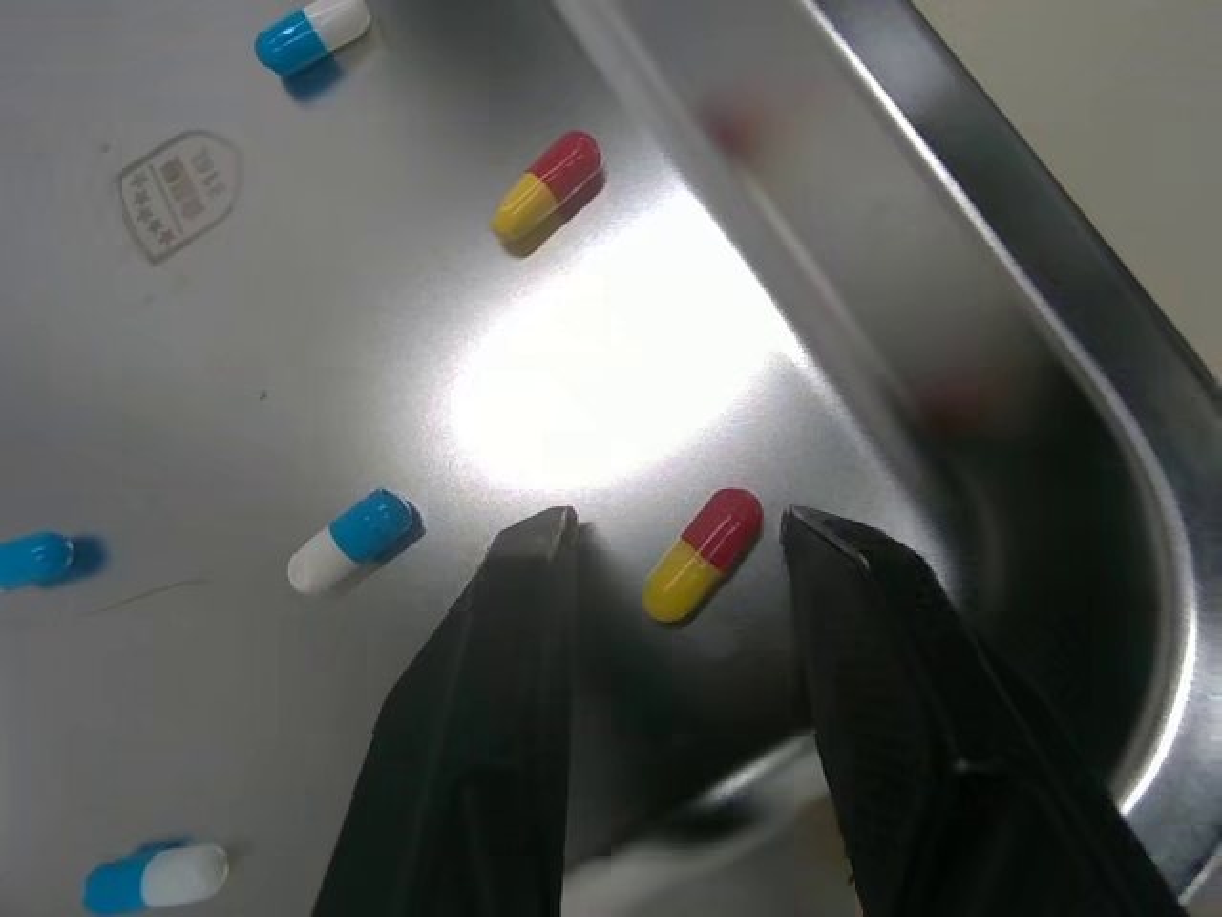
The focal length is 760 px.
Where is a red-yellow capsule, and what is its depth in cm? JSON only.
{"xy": [722, 530], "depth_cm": 10.2}
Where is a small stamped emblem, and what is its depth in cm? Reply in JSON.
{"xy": [180, 190], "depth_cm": 12.7}
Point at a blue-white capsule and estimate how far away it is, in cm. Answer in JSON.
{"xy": [294, 52], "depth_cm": 12.1}
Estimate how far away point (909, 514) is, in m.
0.103
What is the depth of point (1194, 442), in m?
0.077
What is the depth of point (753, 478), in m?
0.107
